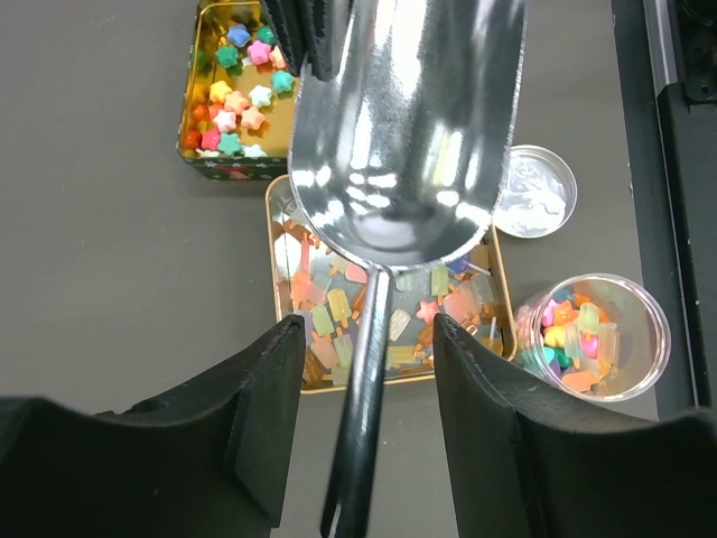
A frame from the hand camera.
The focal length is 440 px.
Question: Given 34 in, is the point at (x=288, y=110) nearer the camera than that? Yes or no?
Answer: yes

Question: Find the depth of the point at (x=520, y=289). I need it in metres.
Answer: 0.387 m

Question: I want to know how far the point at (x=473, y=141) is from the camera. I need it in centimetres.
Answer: 12.2 cm

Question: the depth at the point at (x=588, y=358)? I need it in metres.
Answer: 0.344 m

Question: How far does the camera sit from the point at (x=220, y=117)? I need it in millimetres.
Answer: 432 mm

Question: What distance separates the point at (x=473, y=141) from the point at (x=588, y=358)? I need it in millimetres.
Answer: 287 mm

